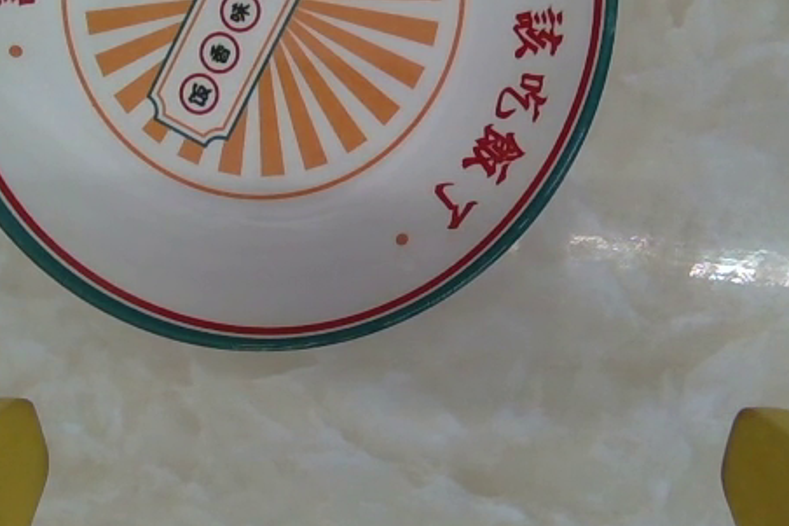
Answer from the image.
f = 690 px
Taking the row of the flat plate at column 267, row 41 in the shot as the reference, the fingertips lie below it.
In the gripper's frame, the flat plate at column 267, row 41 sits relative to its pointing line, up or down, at 1.9 centimeters up.
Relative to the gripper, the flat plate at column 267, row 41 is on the left.
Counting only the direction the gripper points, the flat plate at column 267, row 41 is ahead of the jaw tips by 14.2 centimeters.
